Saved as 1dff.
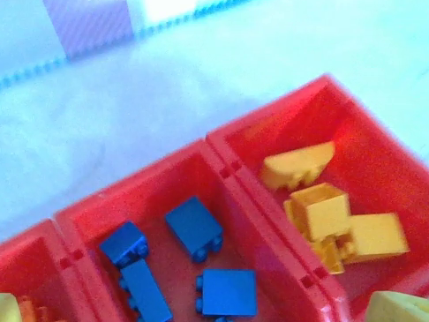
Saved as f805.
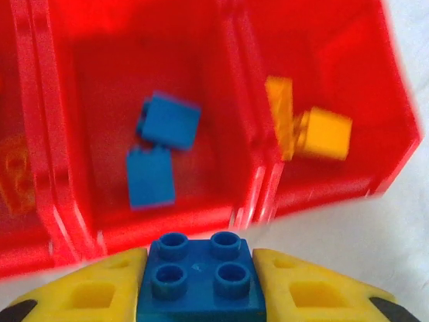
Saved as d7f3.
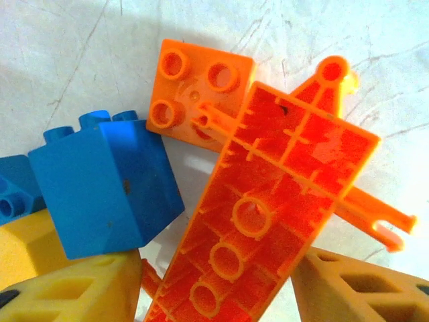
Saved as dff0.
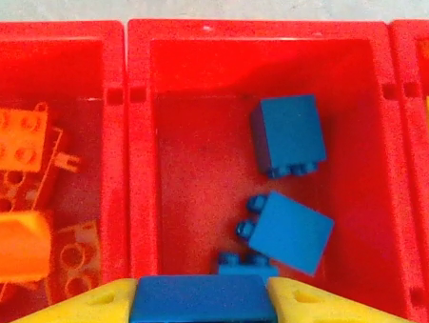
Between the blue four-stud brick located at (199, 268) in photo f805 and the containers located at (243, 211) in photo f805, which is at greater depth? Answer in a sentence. Given the blue four-stud brick located at (199, 268) in photo f805 and the containers located at (243, 211) in photo f805, the farther one from the lens is the containers.
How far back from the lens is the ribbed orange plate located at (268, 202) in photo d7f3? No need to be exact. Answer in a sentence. The ribbed orange plate located at (268, 202) in photo d7f3 sits 7 centimeters from the camera.
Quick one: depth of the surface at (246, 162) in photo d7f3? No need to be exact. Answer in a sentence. The estimated depth of the surface at (246, 162) in photo d7f3 from the camera is 8 centimeters.
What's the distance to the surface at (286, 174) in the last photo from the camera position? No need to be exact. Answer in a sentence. The camera is separated from the surface at (286, 174) in the last photo by 21 centimeters.
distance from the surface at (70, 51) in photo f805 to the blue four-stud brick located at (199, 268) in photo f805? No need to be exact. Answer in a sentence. The 3D distance between the surface at (70, 51) in photo f805 and the blue four-stud brick located at (199, 268) in photo f805 comes to 20 centimeters.
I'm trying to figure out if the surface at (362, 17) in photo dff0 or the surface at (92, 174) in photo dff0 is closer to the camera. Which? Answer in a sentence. Between the surface at (92, 174) in photo dff0 and the surface at (362, 17) in photo dff0, the nearer to the camera turns out to be the surface at (92, 174) in photo dff0.
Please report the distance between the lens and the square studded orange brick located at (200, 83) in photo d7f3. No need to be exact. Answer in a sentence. Relative to the camera, the square studded orange brick located at (200, 83) in photo d7f3 sits at a depth of 9 centimeters.
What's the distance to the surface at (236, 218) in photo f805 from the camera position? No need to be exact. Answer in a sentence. Seen from the camera, the surface at (236, 218) in photo f805 lies at a depth of 22 centimeters.
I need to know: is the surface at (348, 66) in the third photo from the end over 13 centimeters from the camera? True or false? True.
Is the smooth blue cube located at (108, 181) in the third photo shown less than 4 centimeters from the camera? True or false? False.
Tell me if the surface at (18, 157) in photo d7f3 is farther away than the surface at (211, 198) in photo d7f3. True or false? True.
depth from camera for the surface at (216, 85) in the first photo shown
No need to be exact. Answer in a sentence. The surface at (216, 85) in the first photo shown has a depth from the camera of 39 centimeters.
